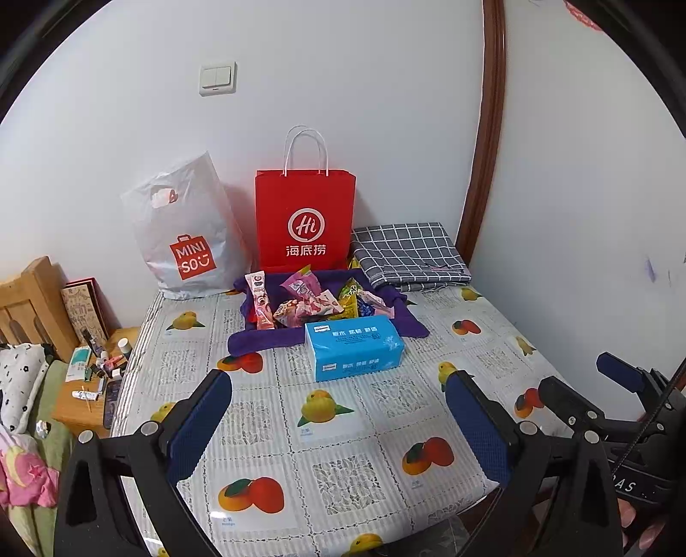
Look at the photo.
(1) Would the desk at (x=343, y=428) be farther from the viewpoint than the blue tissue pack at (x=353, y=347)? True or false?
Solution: false
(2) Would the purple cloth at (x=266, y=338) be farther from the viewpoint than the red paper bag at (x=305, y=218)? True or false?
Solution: false
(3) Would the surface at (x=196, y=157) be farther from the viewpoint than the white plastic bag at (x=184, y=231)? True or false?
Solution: false
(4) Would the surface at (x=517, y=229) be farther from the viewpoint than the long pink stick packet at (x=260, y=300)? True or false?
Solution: true
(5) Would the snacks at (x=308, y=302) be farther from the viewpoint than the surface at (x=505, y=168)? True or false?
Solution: false
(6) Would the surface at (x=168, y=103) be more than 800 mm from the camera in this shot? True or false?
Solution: false
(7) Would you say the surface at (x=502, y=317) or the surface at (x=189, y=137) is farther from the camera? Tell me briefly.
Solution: The farther one is the surface at (x=502, y=317).
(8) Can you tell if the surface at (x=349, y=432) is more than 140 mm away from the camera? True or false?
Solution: true
